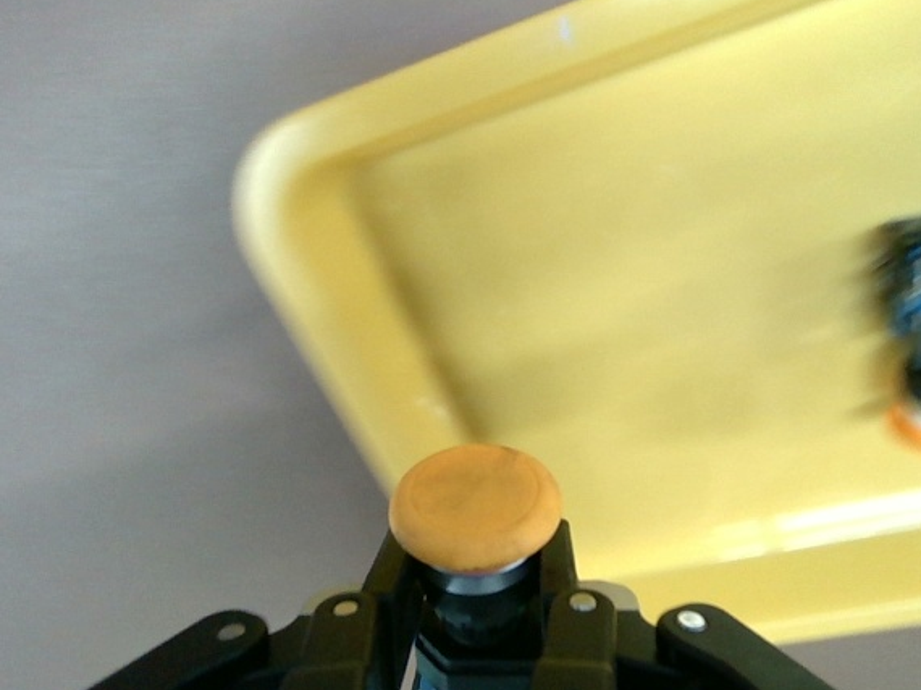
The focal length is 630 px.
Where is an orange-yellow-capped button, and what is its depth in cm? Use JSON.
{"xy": [475, 509], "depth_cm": 14.1}
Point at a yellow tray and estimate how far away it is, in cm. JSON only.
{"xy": [572, 243], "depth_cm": 21.5}
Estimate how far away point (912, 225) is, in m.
0.199
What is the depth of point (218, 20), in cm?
18.8
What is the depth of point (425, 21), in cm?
18.4
